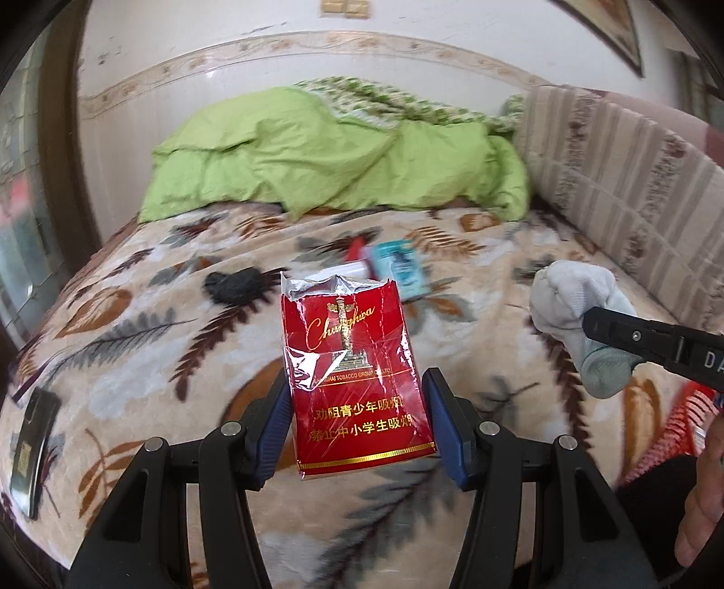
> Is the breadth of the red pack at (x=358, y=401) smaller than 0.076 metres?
Yes
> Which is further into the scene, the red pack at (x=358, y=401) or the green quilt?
I think the green quilt.
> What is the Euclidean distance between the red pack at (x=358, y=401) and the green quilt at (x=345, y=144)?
Close to 0.632 metres.
